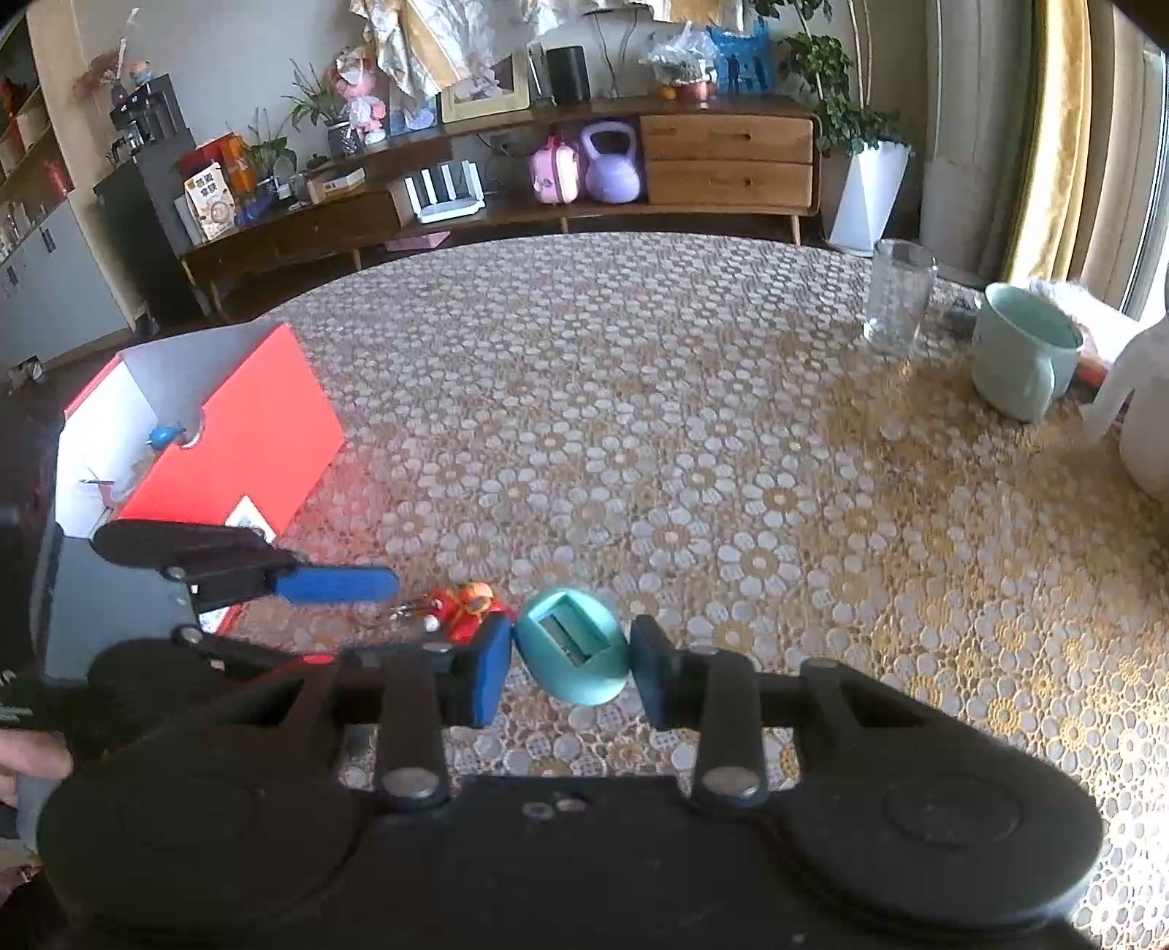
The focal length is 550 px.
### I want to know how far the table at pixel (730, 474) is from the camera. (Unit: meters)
0.305

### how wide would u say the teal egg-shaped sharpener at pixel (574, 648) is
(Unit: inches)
1.1

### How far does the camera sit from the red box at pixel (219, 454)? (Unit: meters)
0.266

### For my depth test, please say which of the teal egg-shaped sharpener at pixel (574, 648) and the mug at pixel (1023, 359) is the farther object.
mug

